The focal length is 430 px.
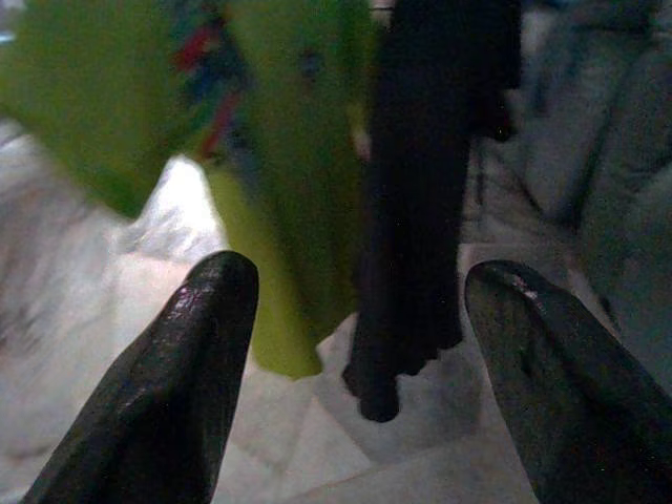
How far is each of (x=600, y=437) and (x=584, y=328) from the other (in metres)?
0.016

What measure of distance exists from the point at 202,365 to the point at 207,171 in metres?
0.345

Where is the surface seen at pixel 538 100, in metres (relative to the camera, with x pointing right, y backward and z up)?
(0.405, -0.855, 0.306)

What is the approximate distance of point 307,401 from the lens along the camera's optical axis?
2.705 feet

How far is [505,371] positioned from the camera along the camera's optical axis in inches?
3.25

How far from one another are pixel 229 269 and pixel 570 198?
0.894 m

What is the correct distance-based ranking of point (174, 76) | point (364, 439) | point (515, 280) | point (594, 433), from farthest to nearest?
point (364, 439) → point (174, 76) → point (515, 280) → point (594, 433)

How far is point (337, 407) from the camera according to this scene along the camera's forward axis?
81.1cm

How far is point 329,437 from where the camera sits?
0.775m

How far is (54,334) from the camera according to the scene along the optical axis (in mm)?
969

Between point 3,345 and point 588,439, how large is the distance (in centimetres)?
121.6

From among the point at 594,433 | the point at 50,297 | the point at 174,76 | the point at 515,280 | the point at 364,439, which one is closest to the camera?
the point at 594,433

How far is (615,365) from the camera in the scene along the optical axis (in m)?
0.061

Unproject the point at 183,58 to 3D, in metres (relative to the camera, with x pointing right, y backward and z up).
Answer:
(-0.116, -0.318, 0.145)

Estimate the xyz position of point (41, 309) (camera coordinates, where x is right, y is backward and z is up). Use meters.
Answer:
(-0.723, -1.029, -0.141)

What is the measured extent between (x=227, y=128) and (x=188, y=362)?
33.3 centimetres

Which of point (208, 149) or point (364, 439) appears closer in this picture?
point (208, 149)

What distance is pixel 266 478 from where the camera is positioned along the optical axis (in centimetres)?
73.7

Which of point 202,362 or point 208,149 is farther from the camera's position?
point 208,149

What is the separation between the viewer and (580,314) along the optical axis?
0.070 m

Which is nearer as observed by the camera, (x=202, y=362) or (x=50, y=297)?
(x=202, y=362)

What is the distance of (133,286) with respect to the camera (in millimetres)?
1061

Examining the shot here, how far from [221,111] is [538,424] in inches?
13.56
